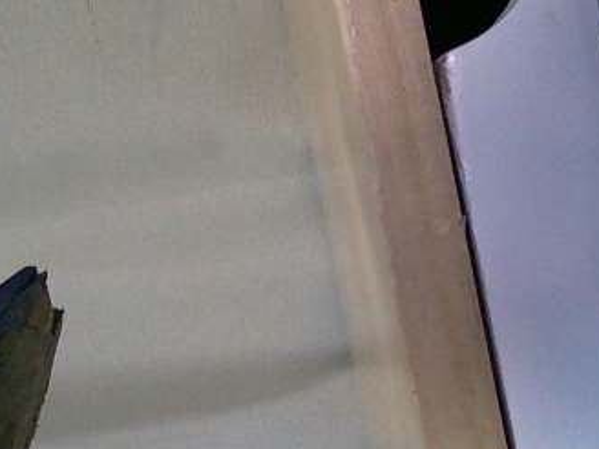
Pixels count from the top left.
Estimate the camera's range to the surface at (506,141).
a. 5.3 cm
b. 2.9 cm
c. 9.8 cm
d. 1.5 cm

c

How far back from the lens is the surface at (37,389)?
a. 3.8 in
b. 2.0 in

a

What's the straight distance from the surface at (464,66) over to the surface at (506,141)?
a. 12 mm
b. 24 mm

a

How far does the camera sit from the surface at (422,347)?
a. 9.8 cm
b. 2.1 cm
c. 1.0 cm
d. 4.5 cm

a

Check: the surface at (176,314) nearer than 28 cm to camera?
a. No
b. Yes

a

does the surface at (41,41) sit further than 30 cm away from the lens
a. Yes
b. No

a

